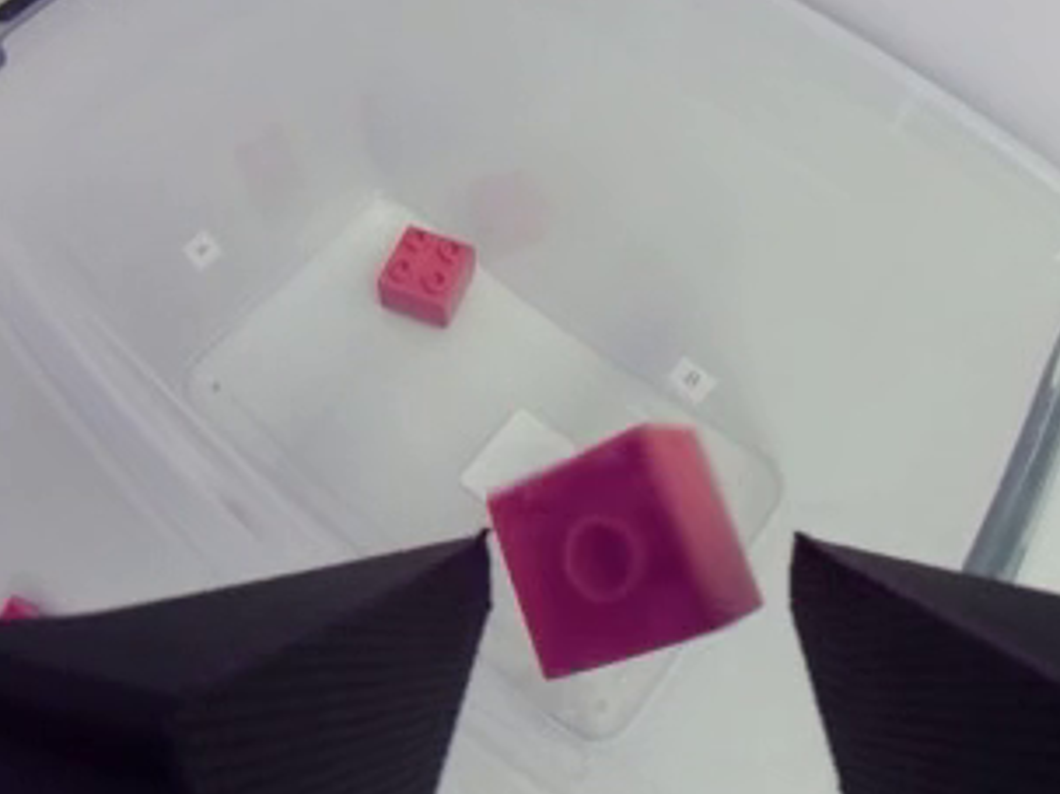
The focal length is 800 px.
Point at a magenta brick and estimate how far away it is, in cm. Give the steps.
Location: (617, 533)
Edge pixels: (588, 451), (657, 650)
Size in pixels = √((657 − 588)² + (650 − 451)²) = 211 px
True size ≈ 3.1 cm
Depth = focal length × true size ÷ size in pixels = 800 × 3.1 ÷ 211 = 11.8 cm
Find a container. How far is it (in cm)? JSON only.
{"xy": [407, 40], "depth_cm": 27.2}
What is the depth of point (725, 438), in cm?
32.8
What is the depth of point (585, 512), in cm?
11.5
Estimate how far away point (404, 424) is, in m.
0.306
